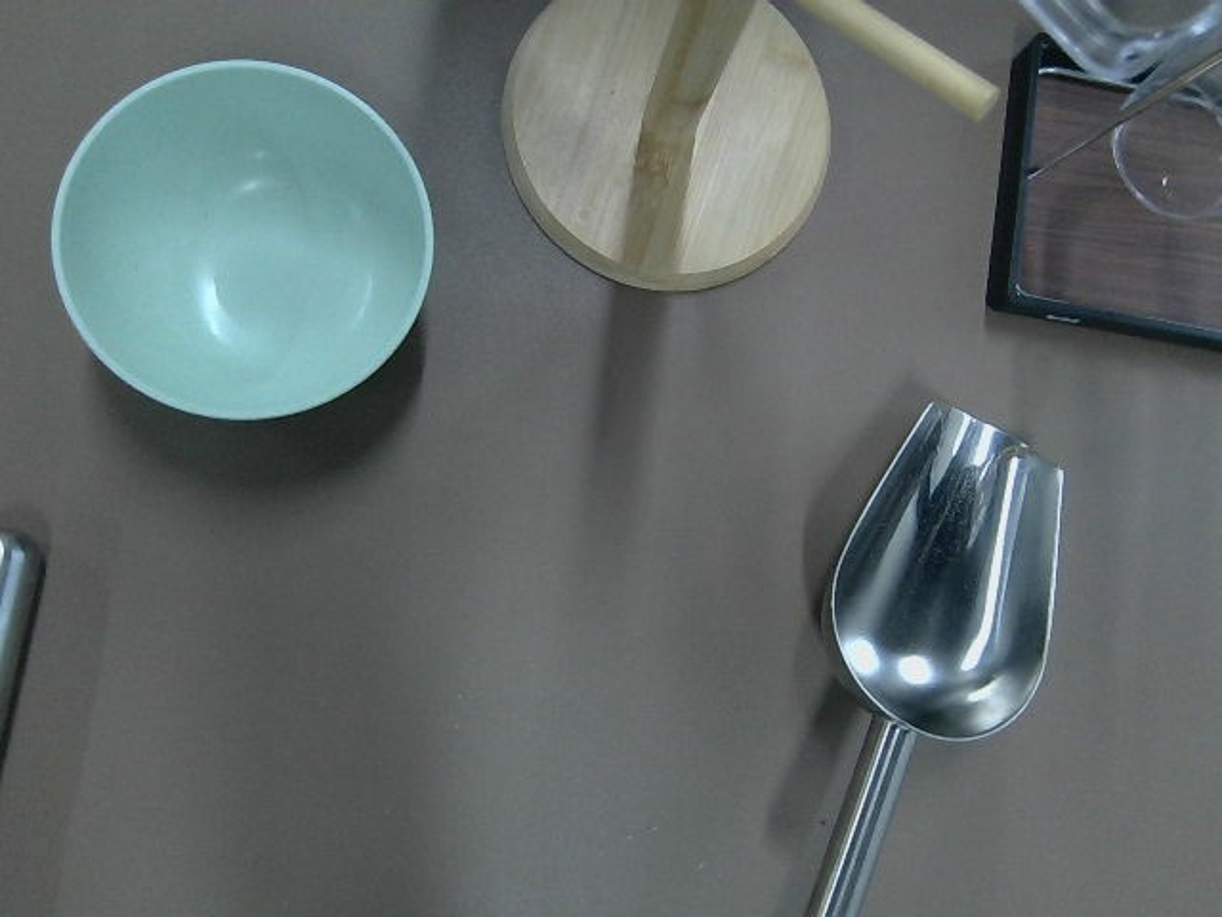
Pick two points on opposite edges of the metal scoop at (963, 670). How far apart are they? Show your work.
True size ≈ 8.8 cm
Edge pixels: (831, 654), (1037, 680)
Apparent size = √((1037 − 831)² + (680 − 654)²) = 208 px
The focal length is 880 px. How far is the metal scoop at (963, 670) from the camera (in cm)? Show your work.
Depth = focal length × true size / apparent size = 880 × 8.8 / 208 = 37.2 cm
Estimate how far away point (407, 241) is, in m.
0.344
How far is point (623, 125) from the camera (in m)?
0.391
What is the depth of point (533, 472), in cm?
38.4
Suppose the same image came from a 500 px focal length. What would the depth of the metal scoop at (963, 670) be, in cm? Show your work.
Depth = focal length × true size / apparent size = 500 × 8.8 / 208 = 21.2 cm
